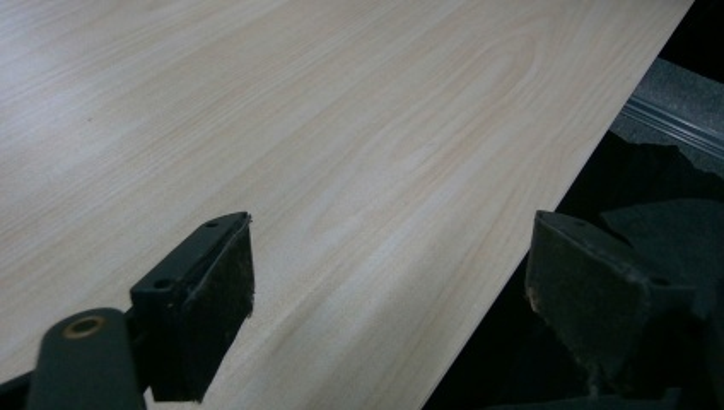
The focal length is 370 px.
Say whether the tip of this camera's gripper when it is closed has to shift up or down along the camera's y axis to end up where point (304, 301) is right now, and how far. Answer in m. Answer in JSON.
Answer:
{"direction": "down", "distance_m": 0.026}

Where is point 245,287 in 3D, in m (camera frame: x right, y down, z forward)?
(-0.029, 0.020, 0.090)

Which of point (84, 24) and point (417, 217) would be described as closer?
point (417, 217)

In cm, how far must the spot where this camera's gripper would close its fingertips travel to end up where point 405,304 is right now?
3.2

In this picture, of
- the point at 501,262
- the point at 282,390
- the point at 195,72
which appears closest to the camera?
the point at 282,390

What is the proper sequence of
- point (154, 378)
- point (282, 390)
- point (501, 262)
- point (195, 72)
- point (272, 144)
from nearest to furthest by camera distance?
point (154, 378), point (282, 390), point (501, 262), point (272, 144), point (195, 72)

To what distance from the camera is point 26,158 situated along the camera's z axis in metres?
0.15

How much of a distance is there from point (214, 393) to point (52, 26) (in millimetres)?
220

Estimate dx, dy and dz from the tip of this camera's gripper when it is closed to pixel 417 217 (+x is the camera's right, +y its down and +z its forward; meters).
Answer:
(0.012, -0.002, 0.034)

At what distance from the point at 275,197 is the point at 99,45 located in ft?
0.46

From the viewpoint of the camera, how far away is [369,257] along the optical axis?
138 mm

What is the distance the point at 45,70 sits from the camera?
184mm

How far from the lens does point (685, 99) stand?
1.14 meters

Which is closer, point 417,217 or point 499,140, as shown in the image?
point 417,217

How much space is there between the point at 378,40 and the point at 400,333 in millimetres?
161

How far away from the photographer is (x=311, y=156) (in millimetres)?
162

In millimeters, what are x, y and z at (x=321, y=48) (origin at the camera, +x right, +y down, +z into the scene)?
(-22, -86, 202)

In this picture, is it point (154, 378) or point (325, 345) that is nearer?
point (154, 378)

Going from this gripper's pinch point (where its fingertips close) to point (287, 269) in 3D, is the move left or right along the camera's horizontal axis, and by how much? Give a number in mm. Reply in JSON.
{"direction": "left", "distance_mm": 36}

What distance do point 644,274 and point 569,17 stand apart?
225 mm

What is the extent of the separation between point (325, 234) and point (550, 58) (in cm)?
16.5

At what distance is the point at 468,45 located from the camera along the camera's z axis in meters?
0.21

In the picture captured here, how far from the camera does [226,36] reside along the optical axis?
0.671 feet

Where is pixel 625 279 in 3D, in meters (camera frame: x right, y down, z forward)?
(0.047, 0.013, 0.065)

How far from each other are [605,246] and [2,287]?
18.0 centimetres

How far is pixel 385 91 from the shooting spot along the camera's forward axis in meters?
0.19

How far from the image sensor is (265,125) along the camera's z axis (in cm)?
17.0
